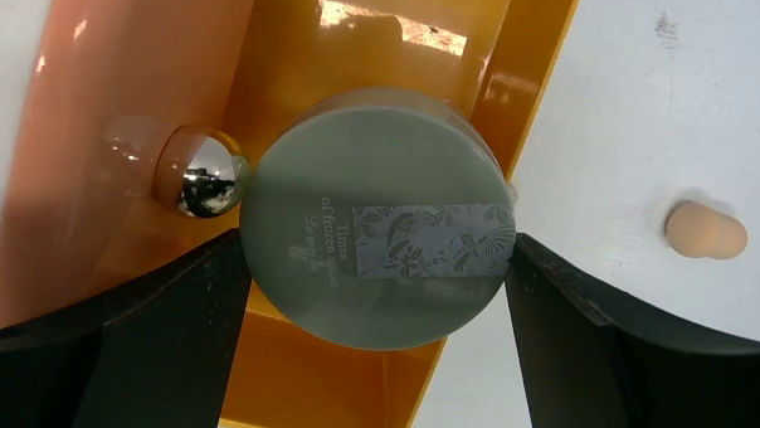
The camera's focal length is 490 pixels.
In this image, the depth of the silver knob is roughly 0.116 m.
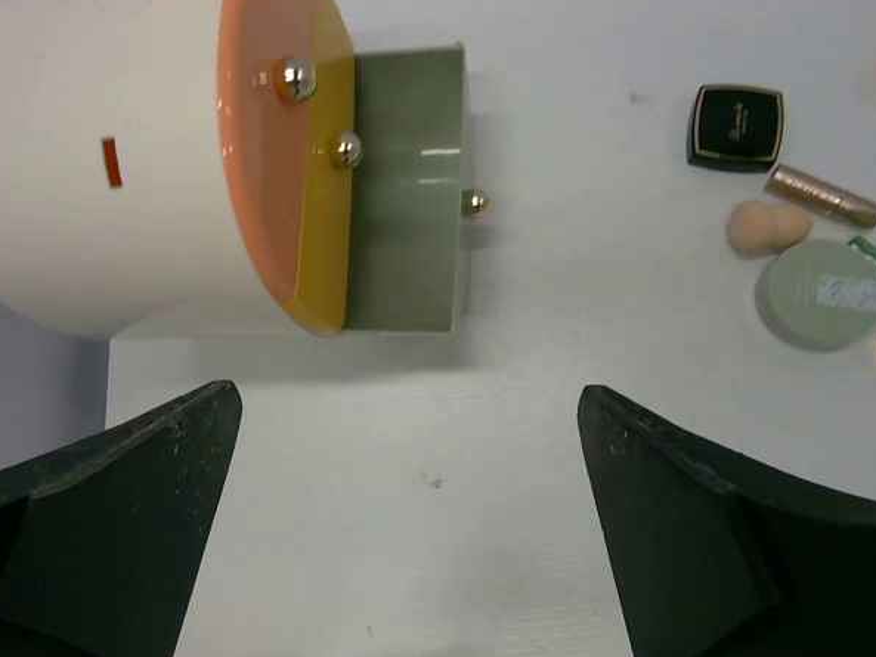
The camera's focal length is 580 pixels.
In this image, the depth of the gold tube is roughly 0.421 m.
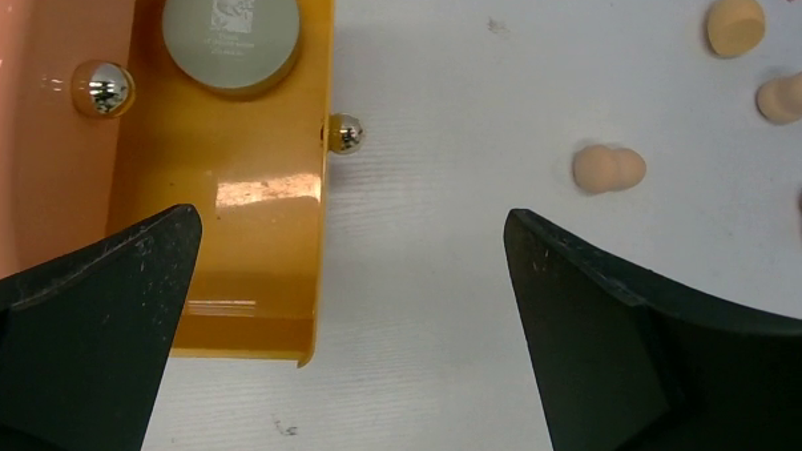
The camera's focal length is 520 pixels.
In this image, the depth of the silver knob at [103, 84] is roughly 0.193 m.
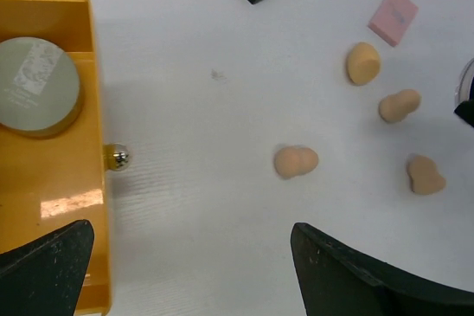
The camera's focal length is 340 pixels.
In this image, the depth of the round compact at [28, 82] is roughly 0.261 m.
